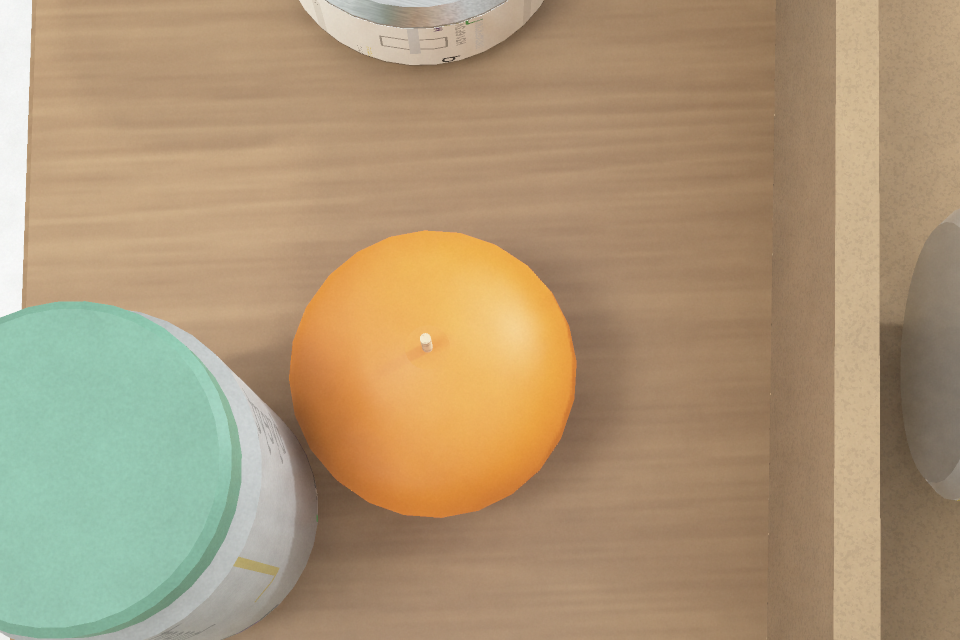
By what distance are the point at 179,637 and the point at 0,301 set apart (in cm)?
103.7

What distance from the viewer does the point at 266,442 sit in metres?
0.296

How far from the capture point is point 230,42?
413mm

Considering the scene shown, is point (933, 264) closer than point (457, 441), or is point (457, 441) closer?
point (457, 441)

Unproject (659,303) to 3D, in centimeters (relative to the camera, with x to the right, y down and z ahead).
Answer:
(5.1, -0.5, 39.4)

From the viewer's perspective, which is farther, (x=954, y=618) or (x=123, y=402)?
(x=954, y=618)

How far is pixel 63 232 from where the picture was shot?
1.313 ft

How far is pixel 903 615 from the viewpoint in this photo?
1.219 feet

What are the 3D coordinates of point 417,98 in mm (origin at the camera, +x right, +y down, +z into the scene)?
(-18, -66, 408)

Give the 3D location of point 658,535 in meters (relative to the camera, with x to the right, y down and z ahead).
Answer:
(0.049, 0.059, 0.380)

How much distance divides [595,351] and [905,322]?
8.5 centimetres

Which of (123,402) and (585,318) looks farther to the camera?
(585,318)

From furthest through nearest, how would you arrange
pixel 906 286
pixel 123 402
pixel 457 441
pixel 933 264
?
pixel 906 286
pixel 933 264
pixel 457 441
pixel 123 402

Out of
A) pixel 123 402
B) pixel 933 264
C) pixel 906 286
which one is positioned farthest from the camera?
pixel 906 286

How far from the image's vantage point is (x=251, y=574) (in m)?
0.304

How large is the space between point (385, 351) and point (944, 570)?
168 mm

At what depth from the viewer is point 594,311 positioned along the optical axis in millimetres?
394

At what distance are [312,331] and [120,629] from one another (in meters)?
0.093

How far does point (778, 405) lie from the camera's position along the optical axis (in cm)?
37.5

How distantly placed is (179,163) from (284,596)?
0.130 metres

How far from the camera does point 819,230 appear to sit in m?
0.337

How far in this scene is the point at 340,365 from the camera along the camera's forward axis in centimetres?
32.7

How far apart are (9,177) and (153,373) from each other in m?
1.103
